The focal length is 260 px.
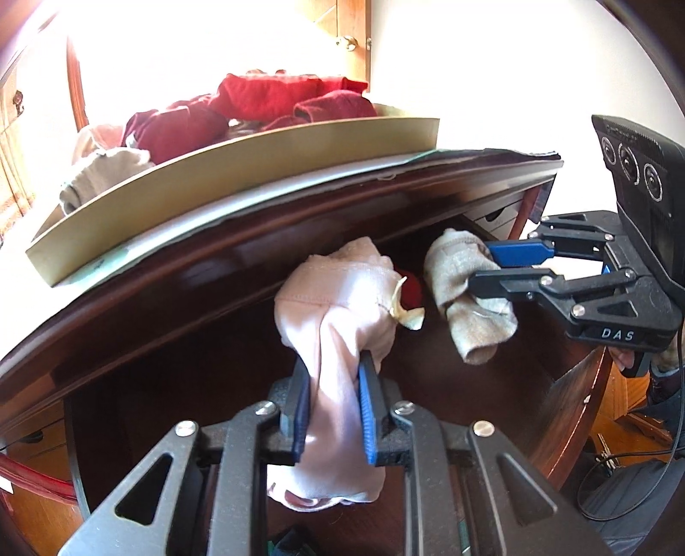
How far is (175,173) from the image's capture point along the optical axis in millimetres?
102

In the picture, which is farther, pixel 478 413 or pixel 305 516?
pixel 478 413

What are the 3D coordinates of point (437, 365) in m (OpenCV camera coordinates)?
(0.093, 0.065, 0.219)

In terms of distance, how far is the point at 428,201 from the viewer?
0.570ft

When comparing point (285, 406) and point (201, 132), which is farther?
point (201, 132)

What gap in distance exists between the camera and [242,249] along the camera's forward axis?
113 mm

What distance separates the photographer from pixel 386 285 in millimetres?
128

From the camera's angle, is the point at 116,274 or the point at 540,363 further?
the point at 540,363

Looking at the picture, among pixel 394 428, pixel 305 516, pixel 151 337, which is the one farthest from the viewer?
pixel 305 516

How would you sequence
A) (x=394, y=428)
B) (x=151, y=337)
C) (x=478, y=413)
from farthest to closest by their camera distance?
1. (x=478, y=413)
2. (x=151, y=337)
3. (x=394, y=428)

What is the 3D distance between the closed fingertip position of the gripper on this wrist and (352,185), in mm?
94

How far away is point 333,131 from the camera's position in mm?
133

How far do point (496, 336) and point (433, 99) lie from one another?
1.01m

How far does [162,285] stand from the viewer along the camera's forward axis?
9.7 cm

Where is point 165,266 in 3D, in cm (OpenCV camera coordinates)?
(-7.3, -1.2, 9.5)

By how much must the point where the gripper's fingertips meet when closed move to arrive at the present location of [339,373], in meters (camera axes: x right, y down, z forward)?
(0.002, -0.003, -0.030)

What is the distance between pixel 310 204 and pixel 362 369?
80 mm

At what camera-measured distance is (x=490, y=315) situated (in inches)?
6.02

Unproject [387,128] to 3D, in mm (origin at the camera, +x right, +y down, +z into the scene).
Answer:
(35, -112, 149)

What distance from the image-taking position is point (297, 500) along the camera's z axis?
9.0 centimetres

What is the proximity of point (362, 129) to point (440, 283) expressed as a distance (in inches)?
4.52

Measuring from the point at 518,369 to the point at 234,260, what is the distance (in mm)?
271

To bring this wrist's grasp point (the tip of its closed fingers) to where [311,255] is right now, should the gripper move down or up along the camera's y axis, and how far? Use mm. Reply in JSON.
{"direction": "up", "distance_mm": 55}

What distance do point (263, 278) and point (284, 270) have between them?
1.3 centimetres

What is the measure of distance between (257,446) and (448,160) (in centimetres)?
21.0

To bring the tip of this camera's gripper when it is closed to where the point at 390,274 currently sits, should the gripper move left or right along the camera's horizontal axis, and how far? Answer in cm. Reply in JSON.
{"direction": "right", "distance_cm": 2.8}

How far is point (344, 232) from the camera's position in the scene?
14.8 centimetres
